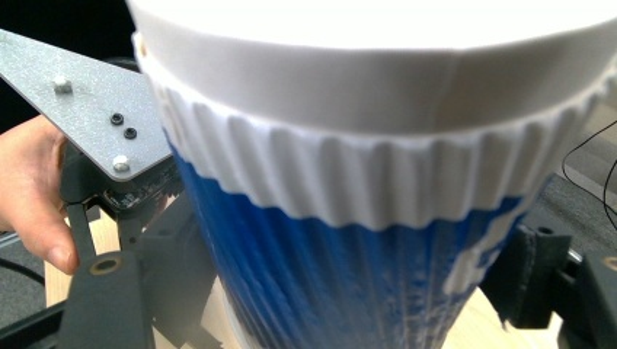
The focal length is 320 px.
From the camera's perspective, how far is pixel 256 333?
7.4cm

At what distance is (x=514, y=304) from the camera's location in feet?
0.248

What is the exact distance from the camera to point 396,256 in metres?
0.052

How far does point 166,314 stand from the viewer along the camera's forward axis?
0.069m

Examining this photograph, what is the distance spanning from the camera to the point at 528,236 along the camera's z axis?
71mm

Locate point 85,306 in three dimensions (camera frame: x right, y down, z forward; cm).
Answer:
(-3.8, 2.2, 5.3)

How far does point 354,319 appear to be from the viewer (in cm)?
6.2

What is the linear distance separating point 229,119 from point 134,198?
0.142m

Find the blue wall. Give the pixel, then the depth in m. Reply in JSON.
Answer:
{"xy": [332, 265], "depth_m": 0.054}

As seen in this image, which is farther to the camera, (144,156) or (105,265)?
(144,156)

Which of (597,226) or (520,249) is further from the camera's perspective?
(597,226)

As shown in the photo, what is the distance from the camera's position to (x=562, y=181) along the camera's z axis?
151.2 cm

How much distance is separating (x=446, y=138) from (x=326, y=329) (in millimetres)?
46

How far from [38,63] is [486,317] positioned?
0.506 meters

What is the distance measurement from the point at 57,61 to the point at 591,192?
189.2cm

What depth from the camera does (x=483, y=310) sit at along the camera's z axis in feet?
1.384

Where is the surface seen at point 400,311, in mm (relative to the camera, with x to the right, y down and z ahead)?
(18, 27, 62)

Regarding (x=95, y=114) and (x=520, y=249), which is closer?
(x=520, y=249)
